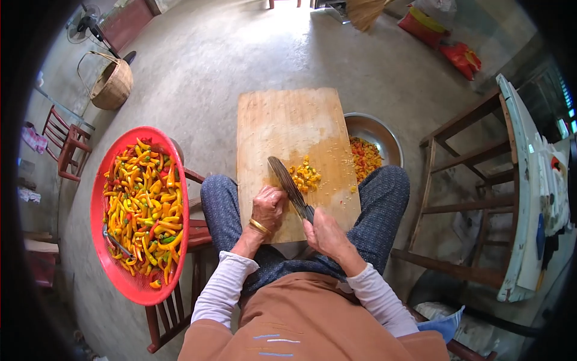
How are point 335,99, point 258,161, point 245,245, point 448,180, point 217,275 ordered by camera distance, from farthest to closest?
point 448,180
point 335,99
point 258,161
point 245,245
point 217,275

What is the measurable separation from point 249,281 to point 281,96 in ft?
1.708

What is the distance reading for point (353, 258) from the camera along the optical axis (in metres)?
0.309

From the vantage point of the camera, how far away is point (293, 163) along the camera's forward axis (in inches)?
18.63

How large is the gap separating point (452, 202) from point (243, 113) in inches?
46.79

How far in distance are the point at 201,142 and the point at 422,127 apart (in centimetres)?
122.2

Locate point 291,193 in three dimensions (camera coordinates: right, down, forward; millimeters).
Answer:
(-24, 25, 437)

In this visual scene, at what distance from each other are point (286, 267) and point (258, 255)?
0.256 ft

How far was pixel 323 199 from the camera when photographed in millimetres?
466

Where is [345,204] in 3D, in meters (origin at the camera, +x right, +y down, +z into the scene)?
(0.114, 0.054, 0.469)

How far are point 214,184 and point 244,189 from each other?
0.082 meters

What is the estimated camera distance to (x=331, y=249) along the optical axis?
0.319m

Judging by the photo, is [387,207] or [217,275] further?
[387,207]

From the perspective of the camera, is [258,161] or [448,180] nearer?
[258,161]

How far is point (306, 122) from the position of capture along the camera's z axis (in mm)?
504

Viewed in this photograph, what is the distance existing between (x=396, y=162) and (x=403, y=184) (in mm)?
417

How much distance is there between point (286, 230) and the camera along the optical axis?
0.443 meters

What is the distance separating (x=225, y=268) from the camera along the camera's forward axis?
1.056 ft

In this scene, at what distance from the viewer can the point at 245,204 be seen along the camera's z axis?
1.467ft

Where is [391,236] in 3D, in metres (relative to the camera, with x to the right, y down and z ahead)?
(0.212, 0.127, 0.388)

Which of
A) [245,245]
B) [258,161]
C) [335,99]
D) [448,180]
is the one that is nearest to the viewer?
[245,245]

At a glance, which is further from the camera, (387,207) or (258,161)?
(258,161)

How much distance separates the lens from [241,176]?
46.1 centimetres
